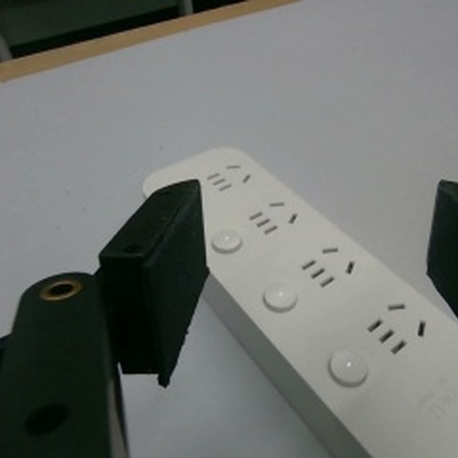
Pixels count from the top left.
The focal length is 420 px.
[request] What's the distance from my viewpoint to the power strip? Use meters.
[reply] 0.16 meters.
